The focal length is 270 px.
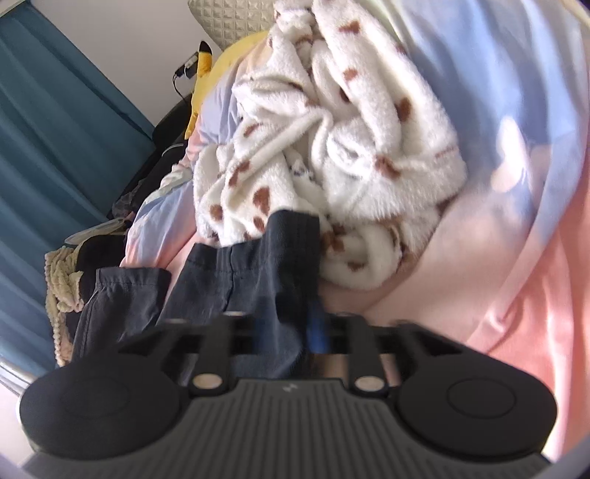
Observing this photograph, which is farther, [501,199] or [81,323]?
[81,323]

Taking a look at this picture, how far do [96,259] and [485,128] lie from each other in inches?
48.63

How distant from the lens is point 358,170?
16.9 centimetres

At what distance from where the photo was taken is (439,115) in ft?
0.502

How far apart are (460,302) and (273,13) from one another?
3.063 ft

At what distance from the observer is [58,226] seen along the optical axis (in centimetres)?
110.3

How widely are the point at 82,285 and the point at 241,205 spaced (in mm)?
1034

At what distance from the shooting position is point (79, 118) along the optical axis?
116.1 cm

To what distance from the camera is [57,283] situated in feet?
2.873

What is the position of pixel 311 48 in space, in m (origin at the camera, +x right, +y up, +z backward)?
(0.025, 0.197, -0.237)

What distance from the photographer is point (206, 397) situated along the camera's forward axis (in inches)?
2.06

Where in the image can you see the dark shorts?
[239,283]

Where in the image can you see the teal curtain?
(55, 129)

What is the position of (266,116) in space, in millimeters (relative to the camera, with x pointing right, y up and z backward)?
(-20, 116, -247)

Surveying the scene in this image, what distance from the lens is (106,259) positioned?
3.149 feet

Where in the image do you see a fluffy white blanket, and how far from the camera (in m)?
(332, 147), 0.187 m

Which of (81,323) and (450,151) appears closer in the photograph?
(450,151)

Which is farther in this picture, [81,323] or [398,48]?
[81,323]

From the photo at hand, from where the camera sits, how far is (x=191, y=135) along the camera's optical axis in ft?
2.058

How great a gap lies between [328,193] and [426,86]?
0.111 meters
